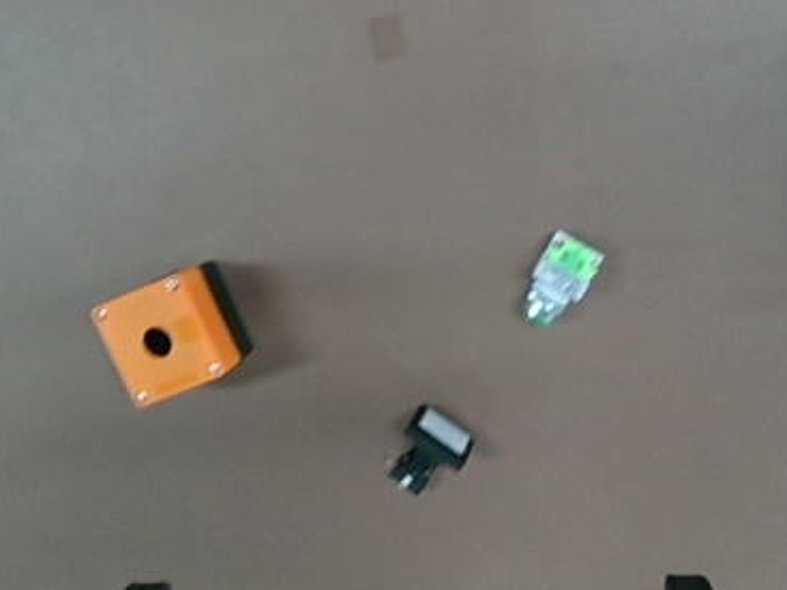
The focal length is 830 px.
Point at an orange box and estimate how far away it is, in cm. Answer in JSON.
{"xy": [172, 333], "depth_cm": 56.9}
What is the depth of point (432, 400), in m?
0.63
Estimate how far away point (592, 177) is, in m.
0.59
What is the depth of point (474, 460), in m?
0.64
